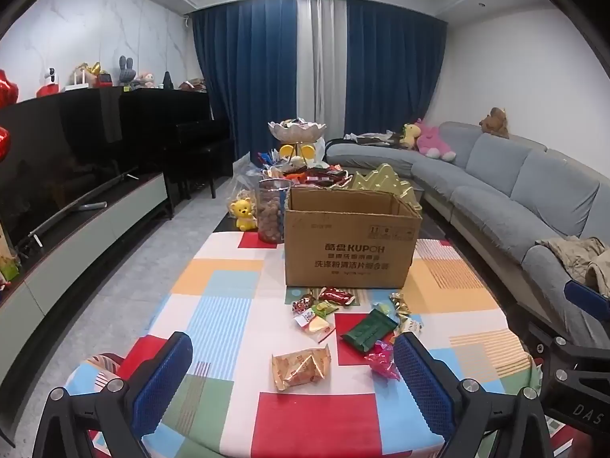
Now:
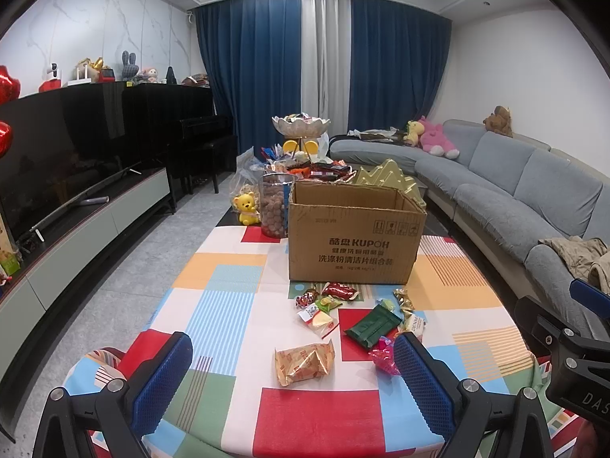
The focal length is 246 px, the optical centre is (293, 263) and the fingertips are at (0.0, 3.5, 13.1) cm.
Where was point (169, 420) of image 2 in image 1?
[168, 424]
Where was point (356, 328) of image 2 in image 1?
[352, 332]
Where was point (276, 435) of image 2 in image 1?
[274, 439]
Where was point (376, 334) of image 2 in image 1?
[372, 338]
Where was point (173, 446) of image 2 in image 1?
[173, 450]
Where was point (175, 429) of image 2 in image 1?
[174, 432]
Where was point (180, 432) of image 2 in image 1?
[179, 436]
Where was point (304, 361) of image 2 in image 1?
[300, 366]
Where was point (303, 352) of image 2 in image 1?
[299, 357]
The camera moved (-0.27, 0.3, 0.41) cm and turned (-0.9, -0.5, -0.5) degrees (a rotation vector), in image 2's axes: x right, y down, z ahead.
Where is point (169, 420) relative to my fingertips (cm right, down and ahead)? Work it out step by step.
In image 1: (168, 424)
Lens distortion: too large to triangulate
Depth by eye: about 23.1 cm
Right of the camera: about -15.3 cm
Down from the camera: about 19.5 cm
Offset = (right, down, depth) - fingertips = (-15.3, 19.5, 23.1) - (0.0, 3.5, 13.1) = (-15.3, 16.0, 10.0) cm
Between the fingers? no
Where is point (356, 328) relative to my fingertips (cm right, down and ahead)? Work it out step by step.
In image 1: (352, 332)
Lens distortion: small
With the camera's turn undone = (352, 332) rotated by (0.9, 0.5, 0.5) degrees = (353, 329)
Disparity in x = 353 - 356 = -3 px, too small to triangulate
Depth by eye: about 35.2 cm
Right of the camera: about 9.5 cm
Down from the camera: about 9.7 cm
Offset = (right, down, depth) - fingertips = (9.5, 9.7, 35.2) - (0.0, 3.5, 13.1) = (9.5, 6.2, 22.1) cm
Between the fingers? no
